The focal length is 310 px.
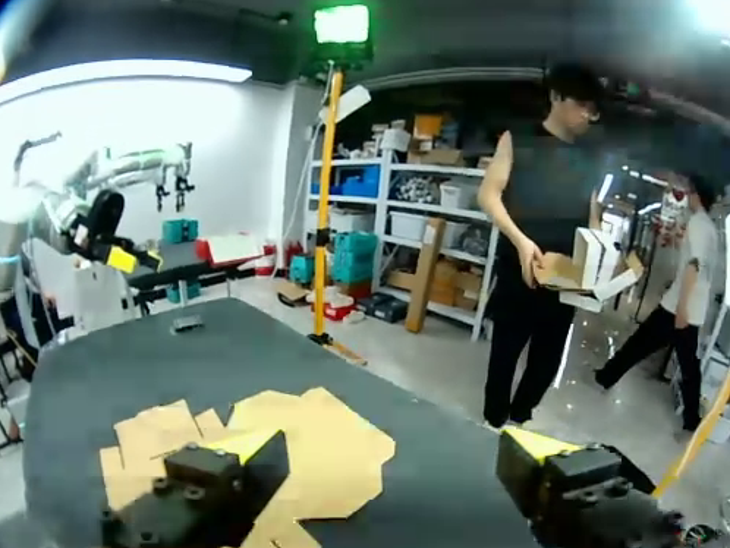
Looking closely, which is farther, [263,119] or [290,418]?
[263,119]

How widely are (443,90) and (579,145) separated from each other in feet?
9.12

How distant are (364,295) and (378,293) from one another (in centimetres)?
15.2

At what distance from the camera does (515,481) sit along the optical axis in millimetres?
75

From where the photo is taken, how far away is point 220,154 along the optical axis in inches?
119.79

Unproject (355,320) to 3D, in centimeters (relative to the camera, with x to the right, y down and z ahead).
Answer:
(-8.6, 41.3, 273.9)

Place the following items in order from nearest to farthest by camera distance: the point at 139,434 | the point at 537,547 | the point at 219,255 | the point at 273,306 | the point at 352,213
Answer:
the point at 537,547 < the point at 139,434 < the point at 219,255 < the point at 273,306 < the point at 352,213

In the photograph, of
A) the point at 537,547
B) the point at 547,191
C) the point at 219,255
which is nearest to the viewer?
the point at 537,547

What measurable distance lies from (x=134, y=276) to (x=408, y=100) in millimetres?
3391

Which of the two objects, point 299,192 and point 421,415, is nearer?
point 421,415

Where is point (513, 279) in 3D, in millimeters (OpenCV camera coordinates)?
(574, 9, 1095)

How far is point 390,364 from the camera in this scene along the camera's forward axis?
2033mm

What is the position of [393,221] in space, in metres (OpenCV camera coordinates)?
(0.273, -0.510, 2.969)

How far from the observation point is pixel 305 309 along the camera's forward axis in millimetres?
2836

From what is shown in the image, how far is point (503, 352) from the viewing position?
1.22 metres

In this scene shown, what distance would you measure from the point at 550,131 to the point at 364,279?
2.40 meters

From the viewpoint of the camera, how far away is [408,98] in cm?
329.3

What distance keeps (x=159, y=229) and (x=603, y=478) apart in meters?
3.46

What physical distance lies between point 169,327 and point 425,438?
689 mm

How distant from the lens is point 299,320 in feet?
8.54

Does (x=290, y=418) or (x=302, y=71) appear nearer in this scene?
(x=290, y=418)

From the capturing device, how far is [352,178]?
3312 mm

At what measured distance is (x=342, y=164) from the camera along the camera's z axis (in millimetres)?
3321
